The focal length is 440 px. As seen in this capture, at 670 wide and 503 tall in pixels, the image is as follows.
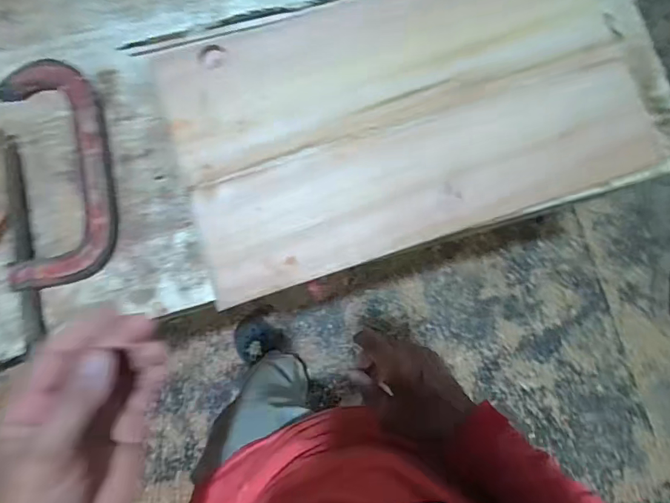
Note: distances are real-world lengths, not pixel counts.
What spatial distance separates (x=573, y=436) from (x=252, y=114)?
53.29 inches

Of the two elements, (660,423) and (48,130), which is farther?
(660,423)

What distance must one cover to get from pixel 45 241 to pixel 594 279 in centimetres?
147.5

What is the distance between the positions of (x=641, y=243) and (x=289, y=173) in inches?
55.24

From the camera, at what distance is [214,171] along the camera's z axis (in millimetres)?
561

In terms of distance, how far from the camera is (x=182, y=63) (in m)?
0.592

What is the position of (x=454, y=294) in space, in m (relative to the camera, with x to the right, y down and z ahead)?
(0.390, 0.142, 1.410)

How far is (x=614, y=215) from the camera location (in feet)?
4.718

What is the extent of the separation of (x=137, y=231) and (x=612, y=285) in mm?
1430

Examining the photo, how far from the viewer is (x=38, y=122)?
0.610 meters

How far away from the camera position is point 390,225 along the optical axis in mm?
566

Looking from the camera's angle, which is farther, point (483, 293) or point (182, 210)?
point (483, 293)

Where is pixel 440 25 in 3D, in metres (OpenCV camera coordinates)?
(0.149, -0.317, 0.608)

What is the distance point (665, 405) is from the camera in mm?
1355

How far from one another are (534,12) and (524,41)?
4.8 centimetres

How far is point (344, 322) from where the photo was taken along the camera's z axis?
4.618 feet

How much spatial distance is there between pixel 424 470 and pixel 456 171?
0.371 metres

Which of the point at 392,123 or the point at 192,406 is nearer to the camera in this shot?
the point at 392,123

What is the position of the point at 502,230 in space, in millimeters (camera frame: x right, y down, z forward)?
(558, -69, 1421)

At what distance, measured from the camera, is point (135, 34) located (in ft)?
2.031

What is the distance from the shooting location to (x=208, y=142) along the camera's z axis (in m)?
0.593
